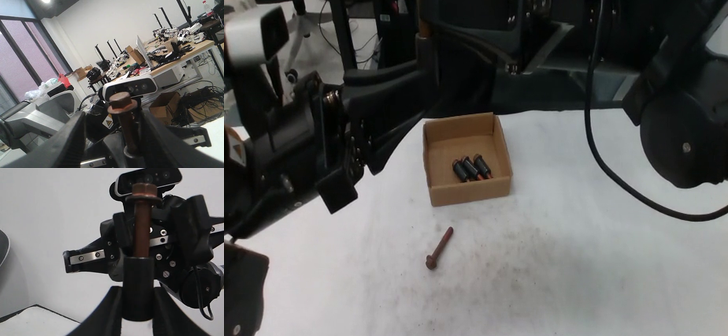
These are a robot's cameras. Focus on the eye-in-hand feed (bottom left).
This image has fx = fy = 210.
depth reading for the sleeve at pixel (137, 289):
10.6 cm
longest extent of the sleeve at pixel (137, 289):
3.2 cm
width (the sleeve at pixel (137, 289)):
1.6 cm
